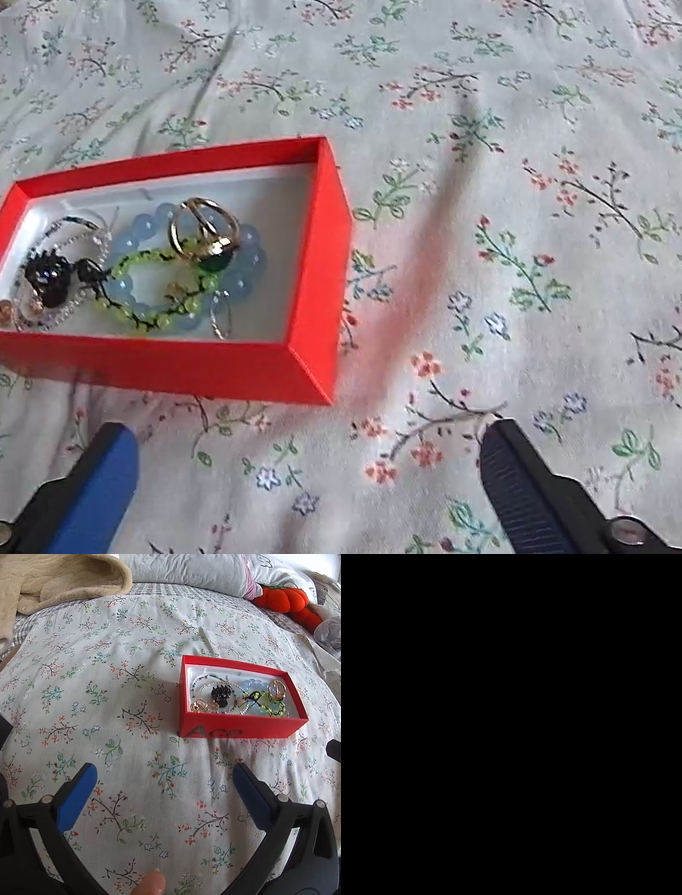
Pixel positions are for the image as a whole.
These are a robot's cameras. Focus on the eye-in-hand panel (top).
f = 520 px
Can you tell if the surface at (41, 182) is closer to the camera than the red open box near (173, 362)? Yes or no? No.
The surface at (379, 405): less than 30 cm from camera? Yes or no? Yes.
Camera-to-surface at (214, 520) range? ~18.2 cm.
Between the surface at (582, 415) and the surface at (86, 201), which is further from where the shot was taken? The surface at (86, 201).
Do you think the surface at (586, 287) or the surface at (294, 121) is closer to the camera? The surface at (586, 287).
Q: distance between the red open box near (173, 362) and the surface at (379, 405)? ~7.9 cm.
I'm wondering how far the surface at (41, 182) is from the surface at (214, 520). ~18.9 cm.
